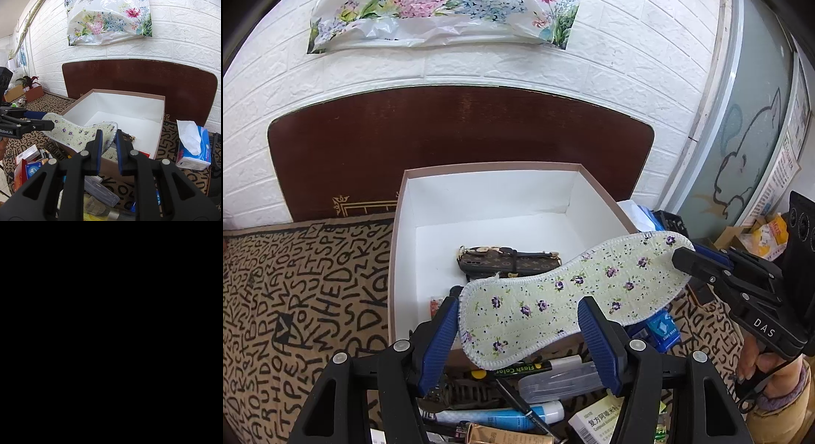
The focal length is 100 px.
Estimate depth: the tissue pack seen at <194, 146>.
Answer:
19.3 cm
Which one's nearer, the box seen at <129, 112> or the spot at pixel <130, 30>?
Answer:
the spot at pixel <130, 30>
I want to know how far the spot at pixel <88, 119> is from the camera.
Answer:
46.2 cm
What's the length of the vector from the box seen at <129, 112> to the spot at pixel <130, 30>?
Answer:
32.6 cm
